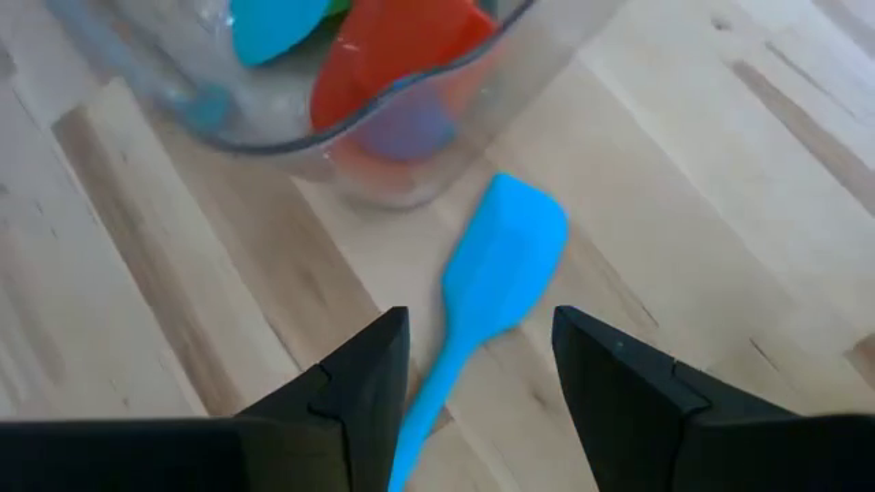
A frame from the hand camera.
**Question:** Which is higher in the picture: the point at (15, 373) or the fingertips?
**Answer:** In the picture, the fingertips appear higher than the point at (15, 373).

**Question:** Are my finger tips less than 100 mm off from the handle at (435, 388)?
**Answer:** yes

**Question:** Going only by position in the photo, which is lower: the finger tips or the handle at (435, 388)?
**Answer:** In the photo, the handle at (435, 388) appears lower than the finger tips.

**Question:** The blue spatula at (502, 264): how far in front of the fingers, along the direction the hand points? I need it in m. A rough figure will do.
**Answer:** Projected onto the approach axis, the distance from the fingertips to the blue spatula at (502, 264) comes to 0.07 m.

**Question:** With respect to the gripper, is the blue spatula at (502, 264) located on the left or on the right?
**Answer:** Relative to the gripper, the blue spatula at (502, 264) is on the right.

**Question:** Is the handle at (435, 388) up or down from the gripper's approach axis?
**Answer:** For pointing at the handle at (435, 388), the required vertical shift in the tool frame is down.

